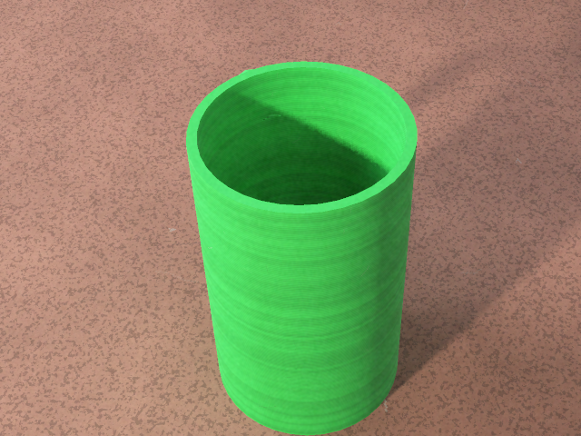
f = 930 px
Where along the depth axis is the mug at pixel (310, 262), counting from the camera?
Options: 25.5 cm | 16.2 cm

25.5 cm

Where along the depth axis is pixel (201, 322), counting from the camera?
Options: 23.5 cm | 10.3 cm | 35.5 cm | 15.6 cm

35.5 cm

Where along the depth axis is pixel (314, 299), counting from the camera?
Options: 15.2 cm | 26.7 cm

26.7 cm

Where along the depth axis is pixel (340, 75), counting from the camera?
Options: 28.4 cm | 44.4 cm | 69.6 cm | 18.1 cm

28.4 cm

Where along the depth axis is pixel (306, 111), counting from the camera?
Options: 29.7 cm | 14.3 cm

29.7 cm

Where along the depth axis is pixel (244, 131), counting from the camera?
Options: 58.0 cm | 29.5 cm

29.5 cm

